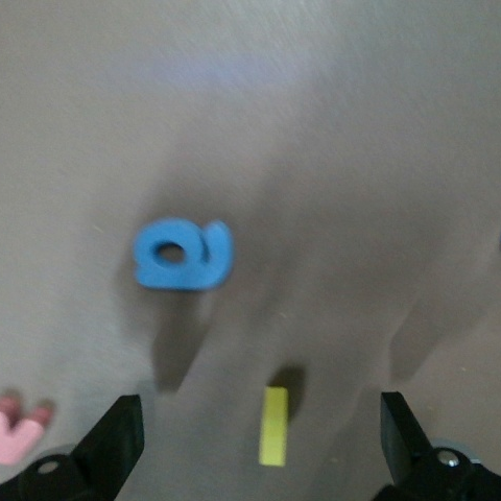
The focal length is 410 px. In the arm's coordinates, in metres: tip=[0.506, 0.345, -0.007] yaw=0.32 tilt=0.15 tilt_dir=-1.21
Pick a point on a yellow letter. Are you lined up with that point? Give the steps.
Yellow letter: pixel (273, 426)
Going straight down, the gripper lands at: (262, 399)
Gap right in the picture ≈ 0.004 m
Gap up in the picture ≈ 0.004 m
Picture right, in the arm's axes = (cos(yaw), sin(yaw)) = (cos(0.32), sin(0.32)) = (0.949, 0.315)
Picture up, in the arm's axes = (-sin(yaw), cos(yaw)) = (-0.315, 0.949)
Move = gap right × picture right + gap up × picture up = 0.004 × (0.949, 0.315) + 0.004 × (-0.315, 0.949) = (0.003, 0.005) m
New position = tip + move = (0.506, 0.345) + (0.003, 0.005) = (0.509, 0.350) m
Length of the move = √(0.003² + 0.005²) = 0.006 m
Lined up (within 0.02 m)? 0.006 < 0.02, so yes
